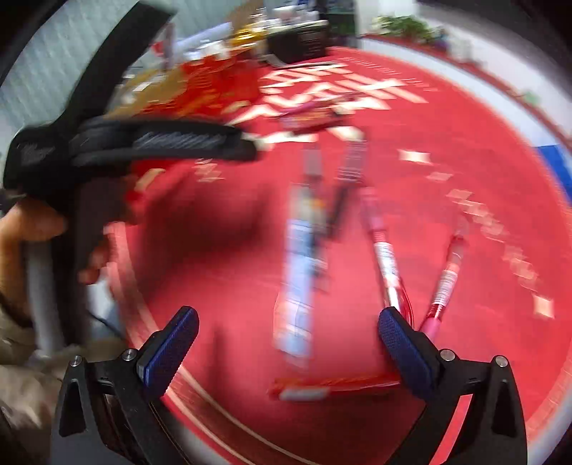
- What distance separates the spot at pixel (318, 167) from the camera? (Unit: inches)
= 7.5
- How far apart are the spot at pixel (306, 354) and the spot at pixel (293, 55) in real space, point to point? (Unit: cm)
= 54.2
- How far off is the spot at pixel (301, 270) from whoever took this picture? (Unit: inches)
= 5.9
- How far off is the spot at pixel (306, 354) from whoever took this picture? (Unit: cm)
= 12.2
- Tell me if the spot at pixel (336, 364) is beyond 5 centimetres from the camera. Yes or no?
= yes
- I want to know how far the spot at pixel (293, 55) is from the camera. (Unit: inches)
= 14.0
